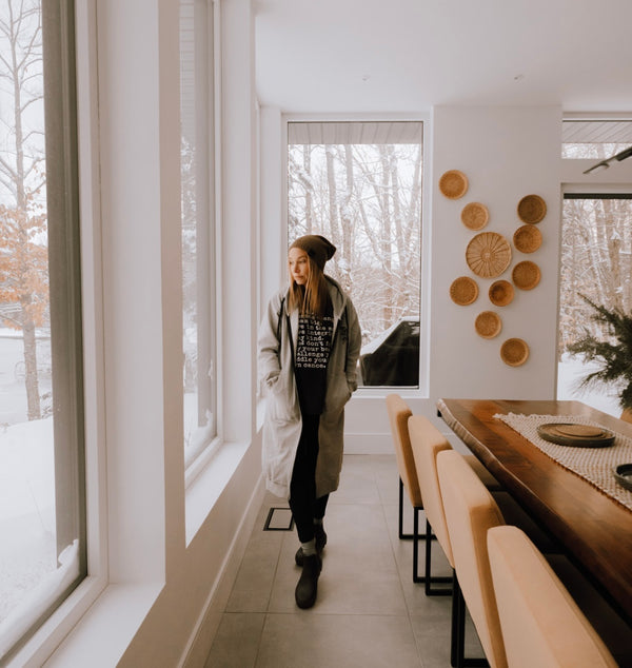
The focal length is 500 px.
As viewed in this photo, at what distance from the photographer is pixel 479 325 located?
4.20m

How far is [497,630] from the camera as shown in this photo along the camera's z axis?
114 cm

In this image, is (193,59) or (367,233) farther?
(367,233)

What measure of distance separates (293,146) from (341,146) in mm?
426

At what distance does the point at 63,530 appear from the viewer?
1.22m

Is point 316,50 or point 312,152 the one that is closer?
point 316,50

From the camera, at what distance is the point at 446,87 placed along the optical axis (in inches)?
148

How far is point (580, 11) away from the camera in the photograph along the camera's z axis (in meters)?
2.74

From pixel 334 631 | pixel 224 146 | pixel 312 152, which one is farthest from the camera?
pixel 312 152

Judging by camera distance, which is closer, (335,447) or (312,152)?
(335,447)

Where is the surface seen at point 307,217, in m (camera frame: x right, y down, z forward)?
(-0.08, -1.03, 4.41)

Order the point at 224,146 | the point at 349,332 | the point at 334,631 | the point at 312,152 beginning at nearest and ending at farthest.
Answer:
the point at 334,631 < the point at 349,332 < the point at 224,146 < the point at 312,152

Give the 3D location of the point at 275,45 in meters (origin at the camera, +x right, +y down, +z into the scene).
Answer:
(-0.26, -1.82, 3.15)

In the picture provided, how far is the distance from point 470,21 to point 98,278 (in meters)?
2.68

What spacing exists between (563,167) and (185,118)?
10.7 feet

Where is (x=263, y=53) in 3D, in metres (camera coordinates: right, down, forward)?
(-0.34, -1.84, 3.26)

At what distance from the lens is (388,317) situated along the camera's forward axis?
14.6 ft

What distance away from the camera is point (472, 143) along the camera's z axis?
13.5ft

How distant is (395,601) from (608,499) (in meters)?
1.12

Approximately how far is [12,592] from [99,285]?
722 mm

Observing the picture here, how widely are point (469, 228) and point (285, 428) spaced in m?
2.76

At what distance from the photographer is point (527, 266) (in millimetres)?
4133

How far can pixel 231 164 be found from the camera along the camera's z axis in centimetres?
273
